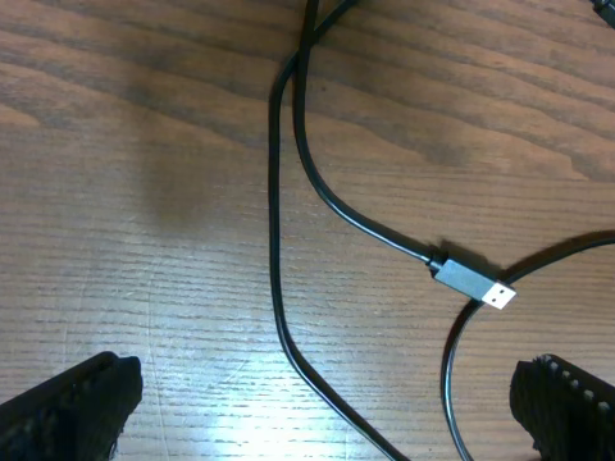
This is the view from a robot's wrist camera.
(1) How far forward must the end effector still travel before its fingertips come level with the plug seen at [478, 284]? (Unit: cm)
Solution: About 9.5cm.
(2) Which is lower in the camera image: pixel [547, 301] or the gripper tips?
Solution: The gripper tips are lower in the camera image.
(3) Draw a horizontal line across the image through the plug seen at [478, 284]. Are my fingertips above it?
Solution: No.
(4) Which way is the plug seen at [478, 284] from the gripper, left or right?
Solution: Right, no doubt.
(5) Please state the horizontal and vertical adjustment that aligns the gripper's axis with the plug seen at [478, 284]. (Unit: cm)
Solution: Move 7.2cm to the right and 3.7cm down.
